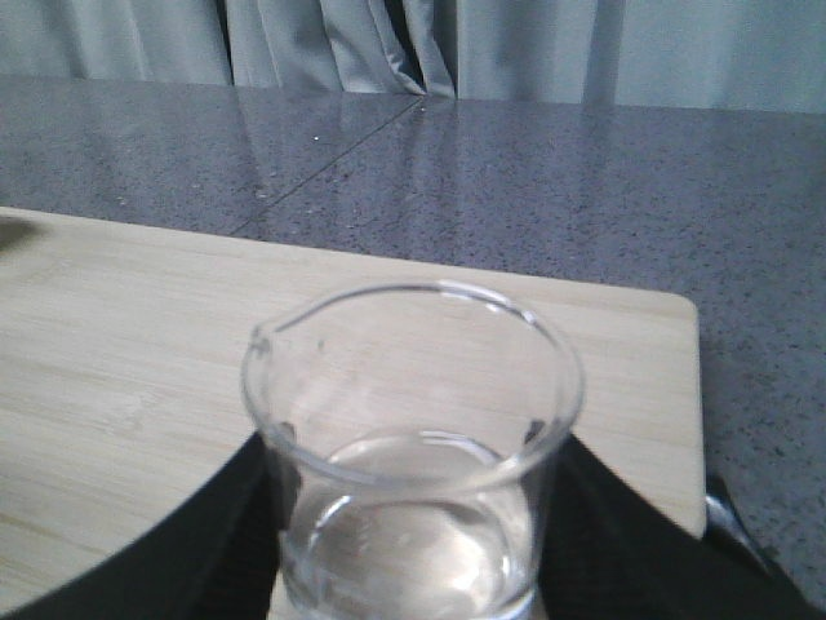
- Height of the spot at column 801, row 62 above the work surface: 3.7 centimetres
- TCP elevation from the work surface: 4.4 centimetres
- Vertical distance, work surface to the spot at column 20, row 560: 1.9 centimetres
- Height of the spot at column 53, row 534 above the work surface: 1.9 centimetres
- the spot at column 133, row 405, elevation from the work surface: 1.8 centimetres
